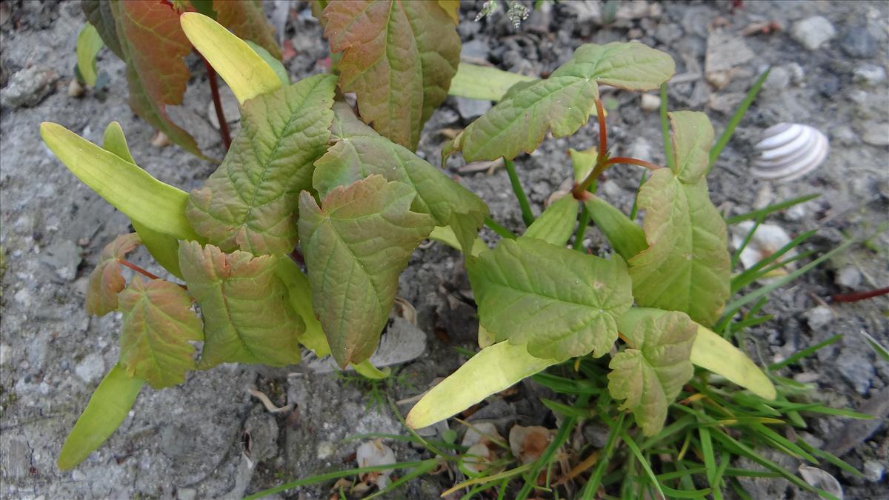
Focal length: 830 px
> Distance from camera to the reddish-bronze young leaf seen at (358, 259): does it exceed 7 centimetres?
Yep
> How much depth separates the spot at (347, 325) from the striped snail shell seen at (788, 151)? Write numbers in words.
Six centimetres
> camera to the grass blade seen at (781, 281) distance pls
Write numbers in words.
Nineteen centimetres
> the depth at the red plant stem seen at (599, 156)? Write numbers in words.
Seventeen centimetres
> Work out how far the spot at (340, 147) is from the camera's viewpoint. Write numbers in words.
Fifteen centimetres
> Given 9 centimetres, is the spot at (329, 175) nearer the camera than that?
Nope
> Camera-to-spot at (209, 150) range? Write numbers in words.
Twenty-two centimetres
